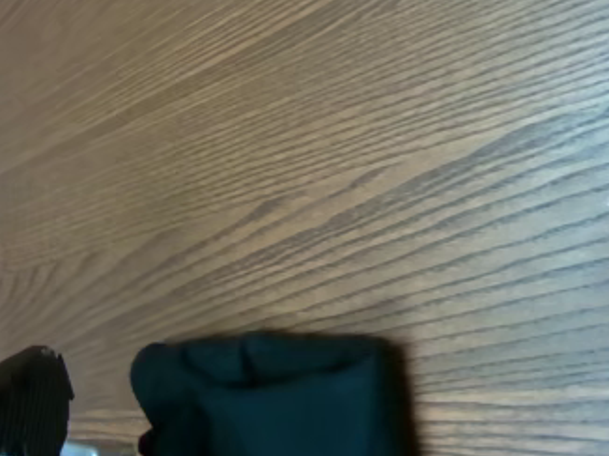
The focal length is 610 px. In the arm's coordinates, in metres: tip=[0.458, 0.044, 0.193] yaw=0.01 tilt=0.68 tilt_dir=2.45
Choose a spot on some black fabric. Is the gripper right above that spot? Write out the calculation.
Black fabric: pixel (273, 410)
Spot straight below the gripper: (590, 234)
Offset right in the image: about -0.168 m
Offset up in the image: about -0.112 m
Image right, in the arm's axes = (cos(yaw), sin(yaw)) = (cos(0.01), sin(0.01)) = (1.000, 0.010)
Image up, in the arm's axes = (-sin(yaw), cos(yaw)) = (-0.010, 1.000)
Move = offset right * image right + offset up * image up = -0.168 * (1.000, 0.010) + (-0.112) * (-0.010, 1.000) = (-0.167, -0.114) m
New position = tip + move = (0.458, 0.044) + (-0.167, -0.114) = (0.291, -0.070) m
Length of the move = sqrt((-0.167)^2 + (-0.114)^2) = 0.202 m
Lined up (within 0.02 m)? 0.202 >= 0.02, so no
